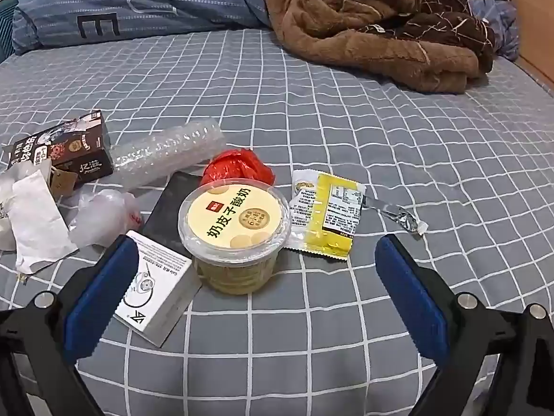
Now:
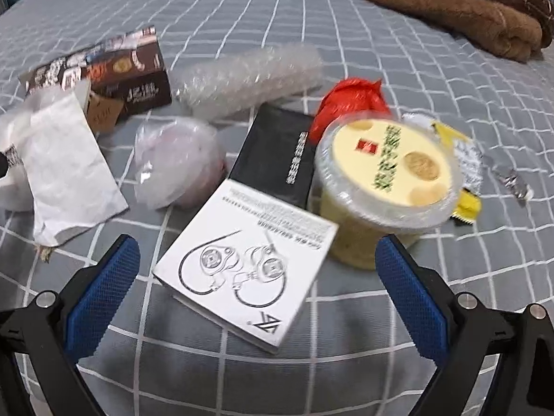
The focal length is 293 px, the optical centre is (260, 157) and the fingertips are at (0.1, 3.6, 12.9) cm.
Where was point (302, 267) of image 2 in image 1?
[164, 285]
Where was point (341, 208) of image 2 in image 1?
[187, 248]
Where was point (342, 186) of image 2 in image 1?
[185, 234]
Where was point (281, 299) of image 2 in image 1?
[148, 304]
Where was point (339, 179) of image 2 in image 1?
[184, 229]
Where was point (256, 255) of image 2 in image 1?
[139, 277]
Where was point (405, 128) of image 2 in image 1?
[257, 189]
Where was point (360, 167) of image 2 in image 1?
[202, 221]
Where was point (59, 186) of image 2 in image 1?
[32, 233]
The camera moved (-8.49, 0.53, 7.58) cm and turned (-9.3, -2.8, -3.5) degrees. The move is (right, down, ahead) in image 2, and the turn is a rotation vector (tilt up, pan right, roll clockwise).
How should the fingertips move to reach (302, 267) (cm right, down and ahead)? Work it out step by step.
In image 1: (164, 285)
Lens distortion: too large to triangulate
Depth by eye ≈ 13.0 cm
Right of the camera ≈ 2.0 cm
Down from the camera ≈ 5.1 cm
From the fingertips = (right, down, depth) - fingertips = (2.0, 5.1, 13.0) - (0.1, 3.6, 12.9) = (1.9, 1.5, 0.1) cm
Is that point where the fingertips would close? maybe
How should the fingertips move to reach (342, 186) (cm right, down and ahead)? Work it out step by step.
In image 1: (185, 234)
Lens distortion: small
Corrected for the turn = (185, 234) rotated by (9.3, 2.8, 3.5) degrees = (199, 180)
Disparity in x = 199 - 342 = -143 px
Pixels from centre = 199 - 260 = -61 px
Depth = (focal length · move right - pixels from centre · move ahead) / disparity = (293 · (-8.49) - (-61) · 7.58) / (-143) = (-2487.57 - (-462.38)) / (-143) = -2025.19 / (-143) = 14.2 cm
Right of the camera = (x - centre x) · depth / focal length = (342 - 260) · 14.2 / 293 = 4.0 cm
Down from the camera = (y - centre y) · depth / focal length = (186 - 157) · 14.2 / 293 = 1.4 cm
From the fingertips = (right, down, depth) - fingertips = (4.0, 1.4, 14.2) - (0.1, 3.6, 12.9) = (3.9, -2.2, 1.3) cm
Is that point where the fingertips would close? no
